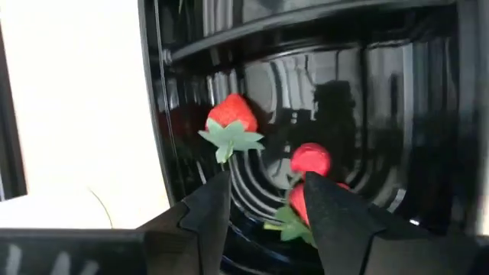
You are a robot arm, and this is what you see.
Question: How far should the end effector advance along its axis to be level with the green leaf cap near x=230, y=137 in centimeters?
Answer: 4.0

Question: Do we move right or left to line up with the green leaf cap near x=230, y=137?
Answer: left

